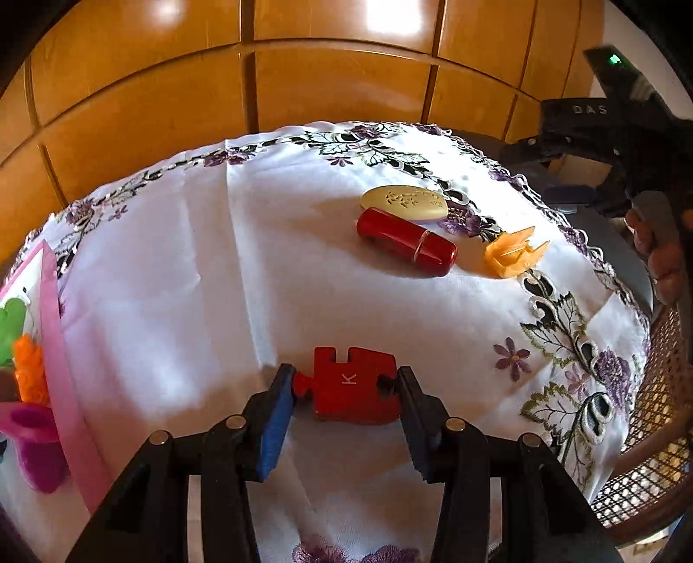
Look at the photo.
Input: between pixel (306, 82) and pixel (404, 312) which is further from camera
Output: Pixel (306, 82).
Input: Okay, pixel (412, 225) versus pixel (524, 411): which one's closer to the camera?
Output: Pixel (524, 411).
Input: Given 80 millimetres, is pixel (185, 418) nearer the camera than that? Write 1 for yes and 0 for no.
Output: 0
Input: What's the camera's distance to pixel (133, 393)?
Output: Roughly 103 millimetres.
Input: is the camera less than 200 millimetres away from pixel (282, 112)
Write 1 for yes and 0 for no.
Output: 0
